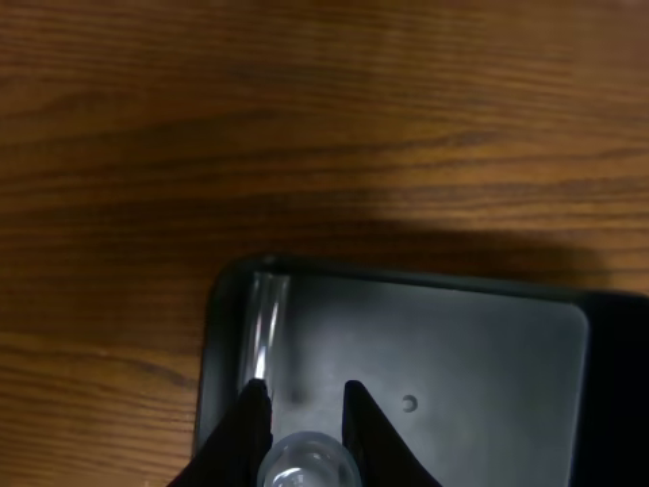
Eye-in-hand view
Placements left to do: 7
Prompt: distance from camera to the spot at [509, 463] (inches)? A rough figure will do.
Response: Roughly 8 inches.

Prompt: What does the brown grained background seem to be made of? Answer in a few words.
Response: Wood, by its grain

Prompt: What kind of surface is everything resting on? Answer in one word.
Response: Table

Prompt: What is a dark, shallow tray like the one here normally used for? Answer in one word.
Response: Holding

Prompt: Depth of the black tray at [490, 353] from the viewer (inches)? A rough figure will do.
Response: It's roughly 8 inches from the lens.

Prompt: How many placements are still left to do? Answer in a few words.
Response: 7 placements

